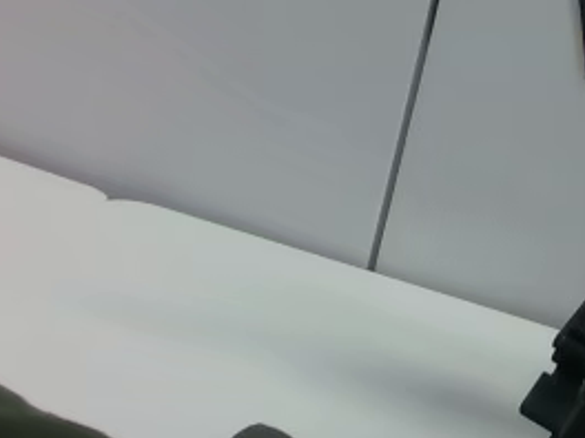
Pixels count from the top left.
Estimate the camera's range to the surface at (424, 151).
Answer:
85.0 cm
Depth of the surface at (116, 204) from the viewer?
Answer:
89.1 cm
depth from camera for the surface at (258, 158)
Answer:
88.8 cm
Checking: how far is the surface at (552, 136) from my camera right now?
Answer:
82.1 cm
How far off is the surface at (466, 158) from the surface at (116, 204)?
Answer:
23.0 cm
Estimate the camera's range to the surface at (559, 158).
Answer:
82.2 cm
